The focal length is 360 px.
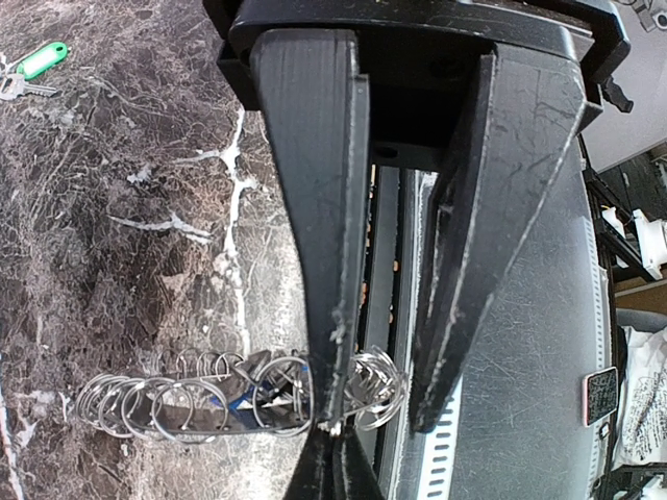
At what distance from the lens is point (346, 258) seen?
6.3 cm

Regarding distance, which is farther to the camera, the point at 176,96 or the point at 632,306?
the point at 632,306

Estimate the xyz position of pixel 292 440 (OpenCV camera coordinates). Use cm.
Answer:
(-2.2, 12.8, 22.0)

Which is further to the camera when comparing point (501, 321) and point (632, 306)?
point (632, 306)

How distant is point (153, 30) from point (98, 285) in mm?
229

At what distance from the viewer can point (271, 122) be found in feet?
0.197

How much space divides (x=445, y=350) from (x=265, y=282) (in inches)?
7.50

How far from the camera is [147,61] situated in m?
0.244

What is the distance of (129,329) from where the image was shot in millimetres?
195

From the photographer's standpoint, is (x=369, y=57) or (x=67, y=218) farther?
(x=67, y=218)

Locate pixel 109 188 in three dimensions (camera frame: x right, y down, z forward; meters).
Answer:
(-0.146, -0.043, 0.210)

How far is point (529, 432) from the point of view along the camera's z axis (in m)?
0.320

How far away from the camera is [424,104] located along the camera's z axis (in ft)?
0.281

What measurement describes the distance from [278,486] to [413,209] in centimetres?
25.5

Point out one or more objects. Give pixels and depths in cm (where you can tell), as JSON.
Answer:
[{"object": "blue key", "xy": [247, 395]}, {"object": "keyring", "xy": [208, 402]}, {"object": "green key", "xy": [43, 58], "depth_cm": 19.8}, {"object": "marble table", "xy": [125, 208], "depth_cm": 21.2}]

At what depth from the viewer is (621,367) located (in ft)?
1.866

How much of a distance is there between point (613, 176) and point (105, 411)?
4597 mm

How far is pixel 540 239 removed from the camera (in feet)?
1.369
